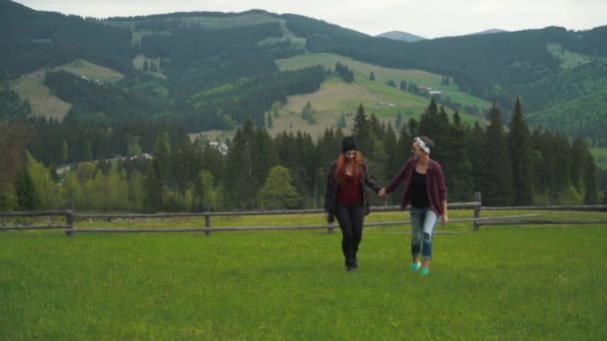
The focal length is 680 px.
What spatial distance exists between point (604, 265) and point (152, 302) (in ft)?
31.8

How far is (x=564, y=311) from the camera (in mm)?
9688

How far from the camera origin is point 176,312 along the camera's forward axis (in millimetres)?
9766

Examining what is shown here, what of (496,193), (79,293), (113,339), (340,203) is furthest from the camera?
(496,193)

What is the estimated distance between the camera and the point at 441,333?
8.57m

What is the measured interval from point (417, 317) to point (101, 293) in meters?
5.26

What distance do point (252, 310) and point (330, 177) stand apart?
13.9ft

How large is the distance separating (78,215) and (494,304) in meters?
23.0

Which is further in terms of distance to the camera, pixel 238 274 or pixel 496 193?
pixel 496 193

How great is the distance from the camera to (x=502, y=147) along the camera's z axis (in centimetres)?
7481

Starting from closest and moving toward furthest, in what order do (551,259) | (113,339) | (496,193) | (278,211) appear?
(113,339), (551,259), (278,211), (496,193)

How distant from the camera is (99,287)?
38.9ft

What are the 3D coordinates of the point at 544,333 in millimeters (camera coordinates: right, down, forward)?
(3048, 2064, 8578)

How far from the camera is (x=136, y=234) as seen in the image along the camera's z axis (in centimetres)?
3125

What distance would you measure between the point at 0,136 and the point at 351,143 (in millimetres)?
67362

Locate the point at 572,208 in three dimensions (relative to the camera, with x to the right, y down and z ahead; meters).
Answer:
(12.54, 1.79, 31.62)

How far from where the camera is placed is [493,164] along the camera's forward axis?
243 feet

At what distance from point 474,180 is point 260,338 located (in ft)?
228

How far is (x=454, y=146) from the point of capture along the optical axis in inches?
2847

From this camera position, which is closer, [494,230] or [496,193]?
[494,230]

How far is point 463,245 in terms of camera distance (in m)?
20.8

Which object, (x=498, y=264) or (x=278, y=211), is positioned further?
(x=278, y=211)

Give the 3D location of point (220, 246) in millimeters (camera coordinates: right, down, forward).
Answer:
(-2542, 2328, 20688)
